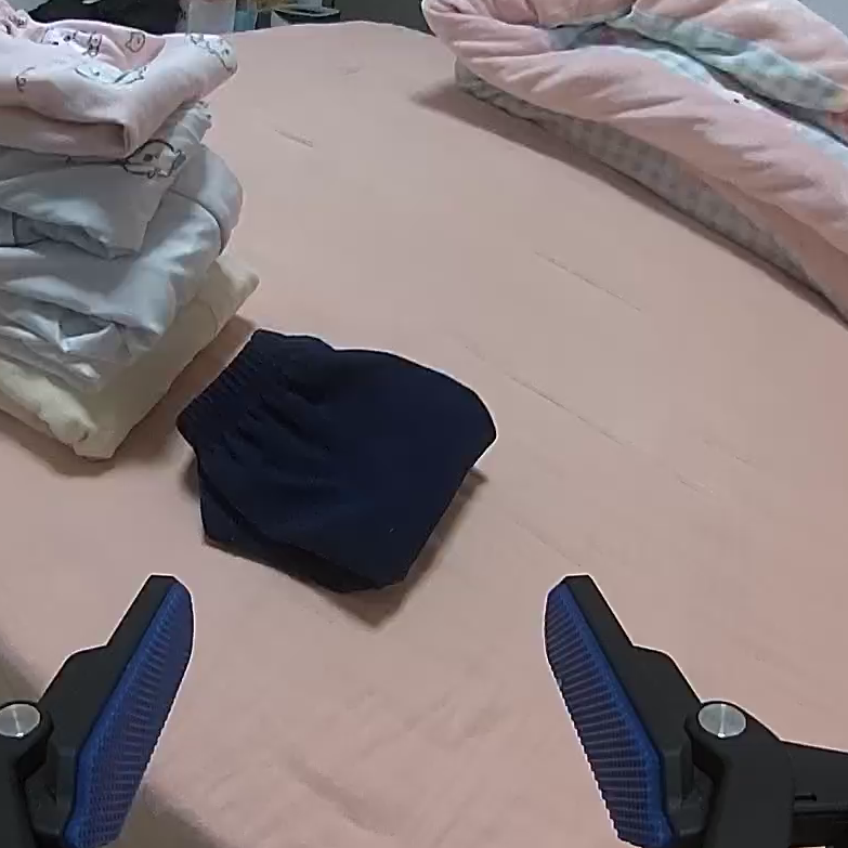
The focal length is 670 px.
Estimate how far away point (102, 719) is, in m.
0.075
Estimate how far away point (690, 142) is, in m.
0.722
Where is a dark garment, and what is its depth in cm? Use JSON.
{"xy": [335, 461], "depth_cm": 34.4}
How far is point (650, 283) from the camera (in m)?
0.654
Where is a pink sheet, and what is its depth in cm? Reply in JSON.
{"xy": [372, 784], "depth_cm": 25.9}
